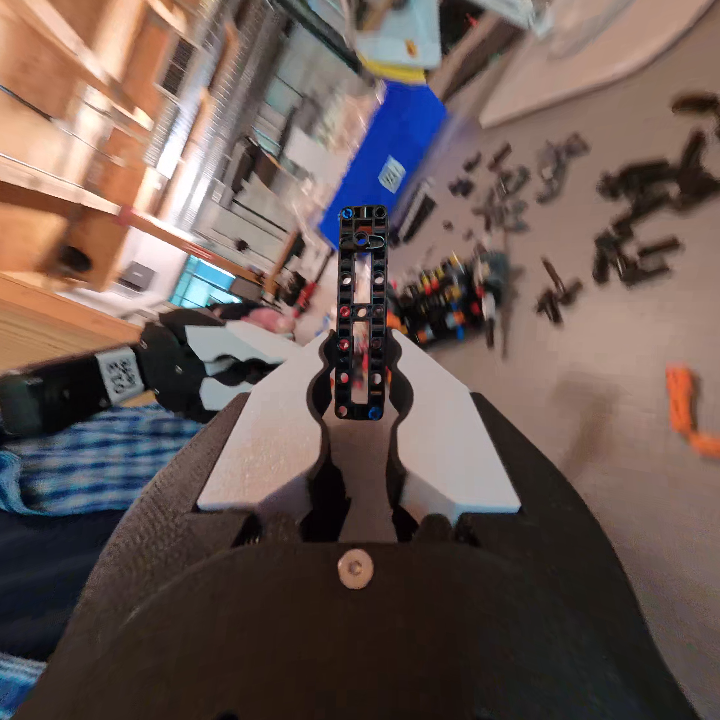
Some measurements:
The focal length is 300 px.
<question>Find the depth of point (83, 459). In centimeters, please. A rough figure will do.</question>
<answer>Point (83, 459) sits about 28 cm away.</answer>
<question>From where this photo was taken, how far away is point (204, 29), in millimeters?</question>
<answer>The depth is 3557 mm.</answer>
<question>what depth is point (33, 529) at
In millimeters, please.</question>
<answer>Maybe 244 mm.</answer>
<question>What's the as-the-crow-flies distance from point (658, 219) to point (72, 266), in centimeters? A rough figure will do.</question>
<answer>approx 588 cm</answer>
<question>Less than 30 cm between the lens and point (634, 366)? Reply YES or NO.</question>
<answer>YES.</answer>
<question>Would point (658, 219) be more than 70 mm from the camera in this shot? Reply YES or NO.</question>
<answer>YES.</answer>
